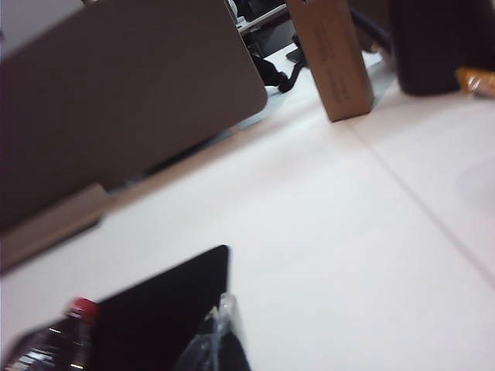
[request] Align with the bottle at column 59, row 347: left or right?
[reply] left
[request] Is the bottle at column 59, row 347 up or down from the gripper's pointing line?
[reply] down
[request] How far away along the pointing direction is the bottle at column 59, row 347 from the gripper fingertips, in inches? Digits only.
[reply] 5.9
